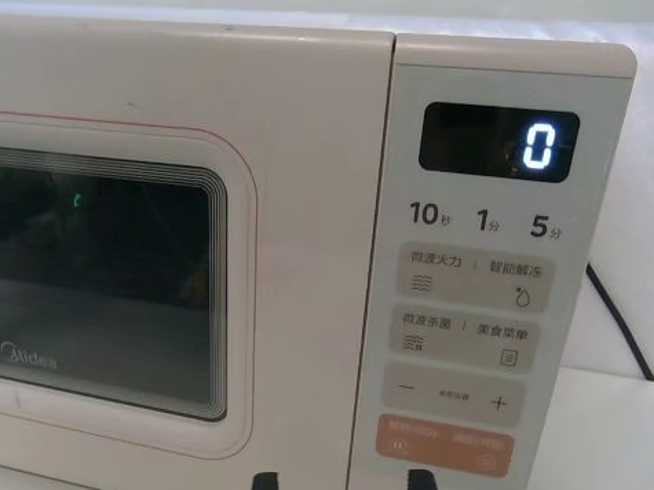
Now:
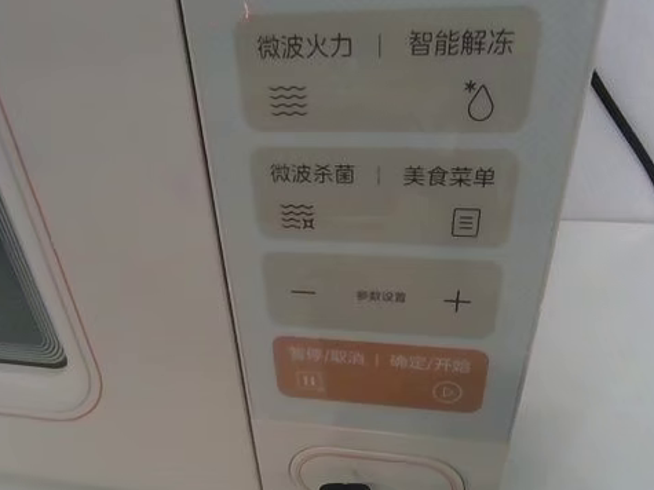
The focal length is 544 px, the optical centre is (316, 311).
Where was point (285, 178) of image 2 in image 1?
[411, 321]
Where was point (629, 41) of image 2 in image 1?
[611, 242]
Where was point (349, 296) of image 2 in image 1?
[434, 393]
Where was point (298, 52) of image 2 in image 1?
[432, 261]
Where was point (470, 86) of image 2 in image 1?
[518, 289]
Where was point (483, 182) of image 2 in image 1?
[521, 337]
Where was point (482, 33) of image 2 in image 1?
[527, 266]
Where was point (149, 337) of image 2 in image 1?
[296, 406]
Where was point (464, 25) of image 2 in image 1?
[518, 262]
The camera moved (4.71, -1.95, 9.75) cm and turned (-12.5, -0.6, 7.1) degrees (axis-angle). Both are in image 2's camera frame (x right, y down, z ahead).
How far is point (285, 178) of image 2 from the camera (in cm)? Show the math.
Match in image 1: (411, 321)
Lens distortion: small
With the camera's turn undone = (411, 321) rotated by (12.5, 0.6, -7.1) degrees = (412, 188)
Shift in x = 412 - 285 = 127 px
Pixels from centre = 412 - 316 = 96 px
Depth = (focal length * move right - pixels from centre * move ahead) / shift = (544 * 4.71 - 96 * 9.75) / 127 = (2562.24 - 936) / 127 = 1626.24 / 127 = 12.8 cm
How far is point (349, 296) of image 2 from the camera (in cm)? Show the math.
Match in image 1: (434, 393)
Lens distortion: small
With the camera's turn undone = (434, 393) rotated by (12.5, 0.6, -7.1) degrees = (441, 258)
Shift in x = 441 - 349 = 92 px
Pixels from centre = 441 - 316 = 125 px
Depth = (focal length * move right - pixels from centre * move ahead) / shift = (544 * 4.71 - 125 * 9.75) / 92 = (2562.24 - 1218.75) / 92 = 1343.49 / 92 = 14.6 cm
